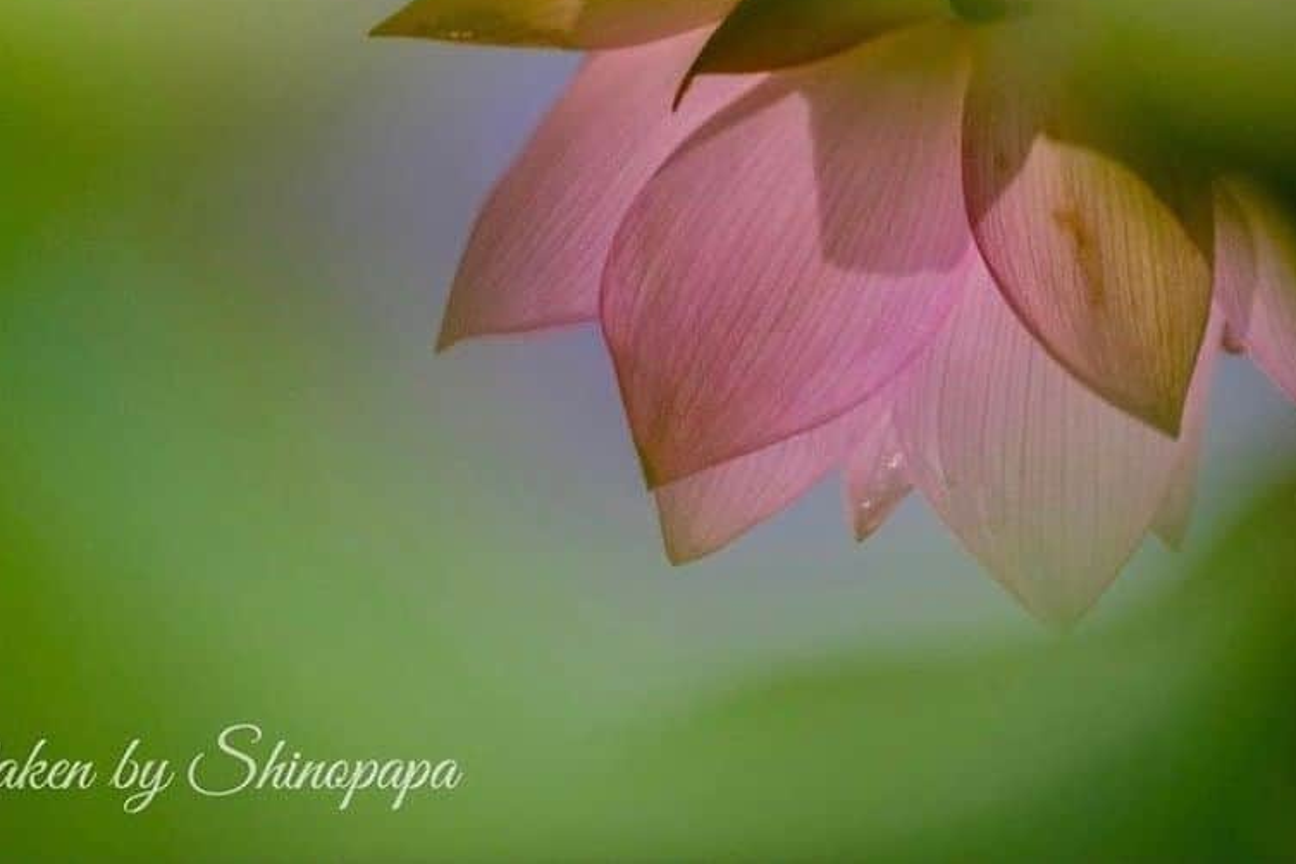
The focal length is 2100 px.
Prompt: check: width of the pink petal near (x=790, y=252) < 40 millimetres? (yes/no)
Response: no

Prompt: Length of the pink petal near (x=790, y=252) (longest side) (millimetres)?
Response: 87 millimetres

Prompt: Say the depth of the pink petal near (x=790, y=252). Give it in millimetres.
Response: 348 millimetres

